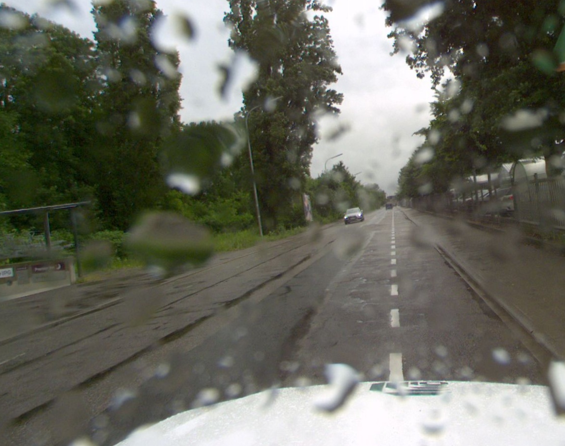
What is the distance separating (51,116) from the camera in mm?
50240

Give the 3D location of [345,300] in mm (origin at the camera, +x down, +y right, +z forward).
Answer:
(1207, 1039, 7574)

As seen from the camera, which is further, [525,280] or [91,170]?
[91,170]

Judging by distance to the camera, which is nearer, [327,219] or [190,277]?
[190,277]

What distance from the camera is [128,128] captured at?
5478 cm

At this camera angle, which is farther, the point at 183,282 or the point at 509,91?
the point at 183,282

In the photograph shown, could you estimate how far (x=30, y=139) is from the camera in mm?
45256

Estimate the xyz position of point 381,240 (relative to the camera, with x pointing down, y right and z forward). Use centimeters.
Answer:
(74, 412, 1934)

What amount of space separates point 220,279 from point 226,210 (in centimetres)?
6606

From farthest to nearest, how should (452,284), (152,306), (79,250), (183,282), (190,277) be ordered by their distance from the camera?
(79,250)
(190,277)
(183,282)
(152,306)
(452,284)

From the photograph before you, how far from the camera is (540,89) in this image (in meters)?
10.9

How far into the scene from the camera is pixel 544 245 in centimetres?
988

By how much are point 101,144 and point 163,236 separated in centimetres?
1267

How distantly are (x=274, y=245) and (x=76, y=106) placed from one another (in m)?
27.2

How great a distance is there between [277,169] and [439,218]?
1795cm

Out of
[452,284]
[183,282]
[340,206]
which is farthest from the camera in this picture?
[340,206]

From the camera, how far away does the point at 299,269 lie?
12686 mm

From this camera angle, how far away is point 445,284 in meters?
8.16

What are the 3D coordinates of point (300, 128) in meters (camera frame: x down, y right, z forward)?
(-9.04, 2.06, 47.03)

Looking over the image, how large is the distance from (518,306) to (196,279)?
35.5ft

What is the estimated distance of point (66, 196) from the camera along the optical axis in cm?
4555

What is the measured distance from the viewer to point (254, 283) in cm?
1121

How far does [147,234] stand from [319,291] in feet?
153
